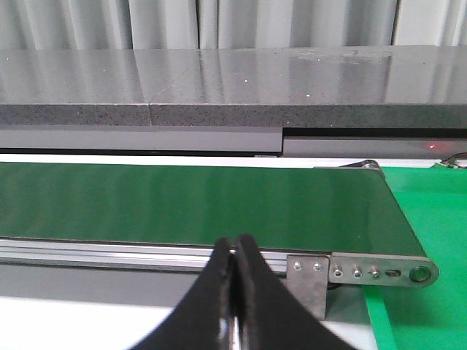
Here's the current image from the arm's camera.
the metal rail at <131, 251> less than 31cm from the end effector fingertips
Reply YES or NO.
YES
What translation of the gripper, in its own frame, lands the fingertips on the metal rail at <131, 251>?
left: 9.0cm / down: 10.6cm / forward: 16.7cm
